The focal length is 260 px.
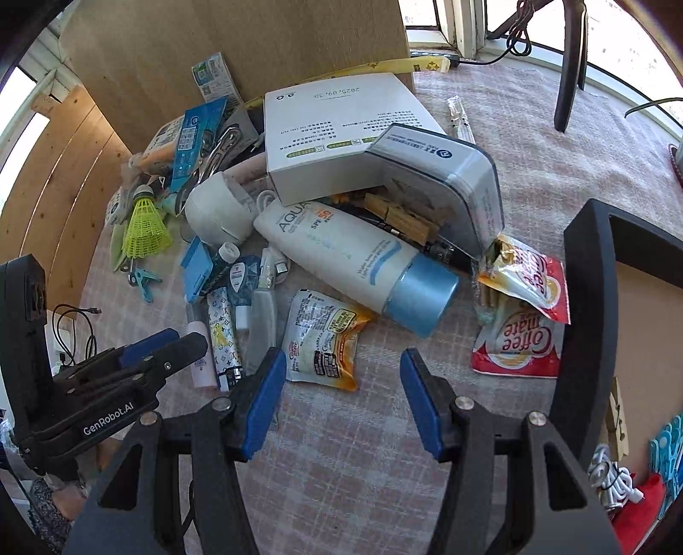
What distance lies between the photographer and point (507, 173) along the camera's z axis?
0.523 feet

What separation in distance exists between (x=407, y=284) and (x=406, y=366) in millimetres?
45

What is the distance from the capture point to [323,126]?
0.152 m

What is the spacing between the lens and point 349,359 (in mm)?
149

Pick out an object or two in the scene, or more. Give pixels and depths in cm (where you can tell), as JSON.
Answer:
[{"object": "white box", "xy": [342, 128], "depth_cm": 14.9}, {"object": "grey tin", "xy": [440, 175], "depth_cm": 9.2}, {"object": "white sunscreen bottle", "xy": [342, 261], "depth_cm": 14.4}, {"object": "black tray", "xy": [585, 308]}]

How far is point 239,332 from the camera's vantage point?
185mm

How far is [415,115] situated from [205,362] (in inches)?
9.23

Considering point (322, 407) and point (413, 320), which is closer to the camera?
point (413, 320)

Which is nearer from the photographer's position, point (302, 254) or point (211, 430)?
point (211, 430)

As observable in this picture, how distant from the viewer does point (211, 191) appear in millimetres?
167

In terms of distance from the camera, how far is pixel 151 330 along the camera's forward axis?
22.0 cm

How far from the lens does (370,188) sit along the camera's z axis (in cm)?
17.7

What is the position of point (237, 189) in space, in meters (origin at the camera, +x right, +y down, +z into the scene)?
(-0.083, -0.074, 0.186)

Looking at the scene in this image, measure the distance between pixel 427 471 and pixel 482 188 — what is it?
15.5cm

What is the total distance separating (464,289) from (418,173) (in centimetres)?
8.2

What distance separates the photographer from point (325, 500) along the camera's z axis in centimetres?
13.3

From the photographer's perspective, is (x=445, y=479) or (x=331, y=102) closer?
(x=445, y=479)

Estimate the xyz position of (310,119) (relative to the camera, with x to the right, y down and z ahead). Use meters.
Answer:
(-0.023, -0.114, 0.156)
